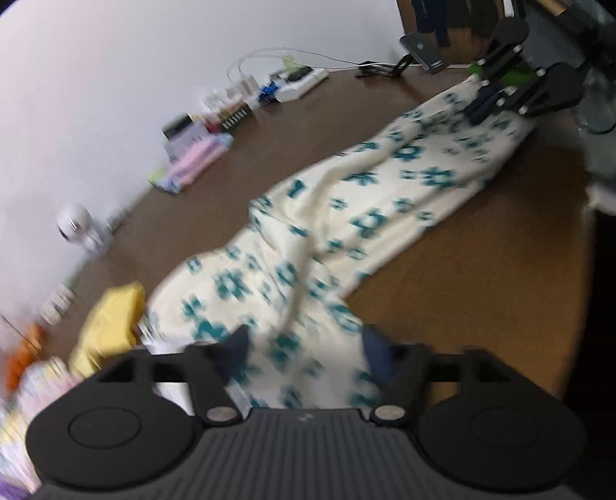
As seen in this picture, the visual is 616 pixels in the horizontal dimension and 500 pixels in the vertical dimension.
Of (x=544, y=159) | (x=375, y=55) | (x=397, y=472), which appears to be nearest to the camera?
(x=397, y=472)

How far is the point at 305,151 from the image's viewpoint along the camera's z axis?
1.400ft

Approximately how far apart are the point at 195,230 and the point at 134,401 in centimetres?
38.0

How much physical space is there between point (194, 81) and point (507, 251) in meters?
0.764

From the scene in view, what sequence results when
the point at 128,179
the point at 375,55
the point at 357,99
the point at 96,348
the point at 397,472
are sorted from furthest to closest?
1. the point at 375,55
2. the point at 128,179
3. the point at 357,99
4. the point at 96,348
5. the point at 397,472

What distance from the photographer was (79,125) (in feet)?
1.501

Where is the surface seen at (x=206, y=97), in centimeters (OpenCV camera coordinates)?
(-26.8, -42.8, 64.6)

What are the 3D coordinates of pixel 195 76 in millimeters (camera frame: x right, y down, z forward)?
(-292, -474, 602)

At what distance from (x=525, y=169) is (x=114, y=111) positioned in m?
0.789

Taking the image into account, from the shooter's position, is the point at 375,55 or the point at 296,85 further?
the point at 375,55

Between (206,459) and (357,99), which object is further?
(357,99)

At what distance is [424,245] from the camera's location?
243 mm

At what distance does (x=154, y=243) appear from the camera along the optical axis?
17.32 inches

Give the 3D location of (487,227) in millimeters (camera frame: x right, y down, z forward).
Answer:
(165, -29, 226)

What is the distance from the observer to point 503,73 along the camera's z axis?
7.93 inches

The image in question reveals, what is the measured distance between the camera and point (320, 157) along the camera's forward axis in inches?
15.64

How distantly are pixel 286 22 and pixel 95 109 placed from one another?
61.4cm

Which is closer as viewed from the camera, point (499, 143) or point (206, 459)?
point (206, 459)

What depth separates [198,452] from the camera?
0.045 metres

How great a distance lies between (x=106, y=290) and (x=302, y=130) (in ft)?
1.490

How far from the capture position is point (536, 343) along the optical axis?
5.93 inches

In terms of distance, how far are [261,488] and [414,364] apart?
0.194 ft

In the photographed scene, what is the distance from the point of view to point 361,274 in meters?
0.245
